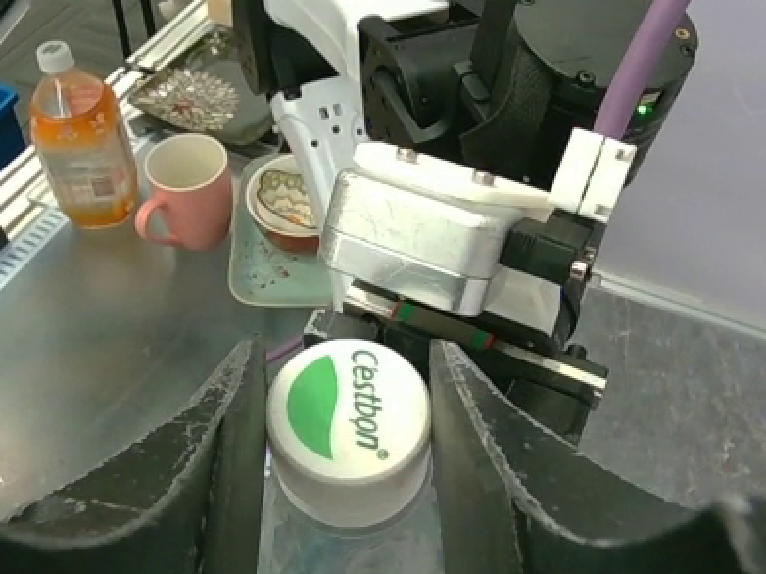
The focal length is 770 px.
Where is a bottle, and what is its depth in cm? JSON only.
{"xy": [81, 142], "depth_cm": 74.5}
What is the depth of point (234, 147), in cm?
91.5
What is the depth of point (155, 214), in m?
0.77
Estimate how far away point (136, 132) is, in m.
0.94
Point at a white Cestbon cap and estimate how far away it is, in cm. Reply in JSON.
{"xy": [347, 406], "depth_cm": 14.8}
